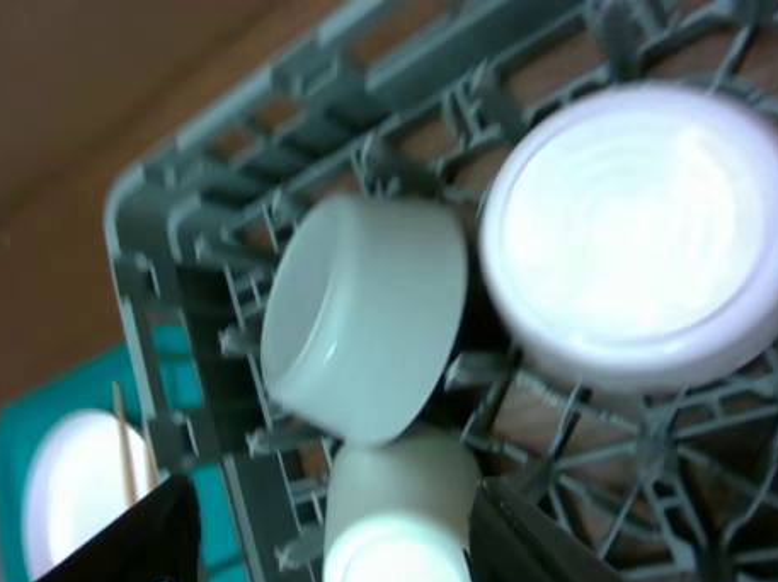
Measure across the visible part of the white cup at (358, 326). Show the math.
Real size ≈ 10.0 cm
Edges: (329, 431), (395, 201)
Size in the image = √((395 − 329)² + (431 − 201)²) = 239 px
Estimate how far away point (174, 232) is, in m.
0.35
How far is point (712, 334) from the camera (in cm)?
16.9
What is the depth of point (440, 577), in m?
0.19
